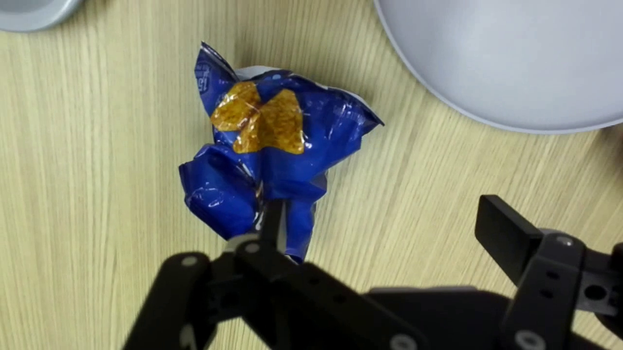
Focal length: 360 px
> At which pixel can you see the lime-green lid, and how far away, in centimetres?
The camera can't see the lime-green lid from here.
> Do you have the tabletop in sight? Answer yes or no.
yes
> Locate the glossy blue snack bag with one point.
column 290, row 169
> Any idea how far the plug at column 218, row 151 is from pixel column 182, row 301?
This image doesn't seem to have a plug in it.
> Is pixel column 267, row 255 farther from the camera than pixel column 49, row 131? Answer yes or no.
no
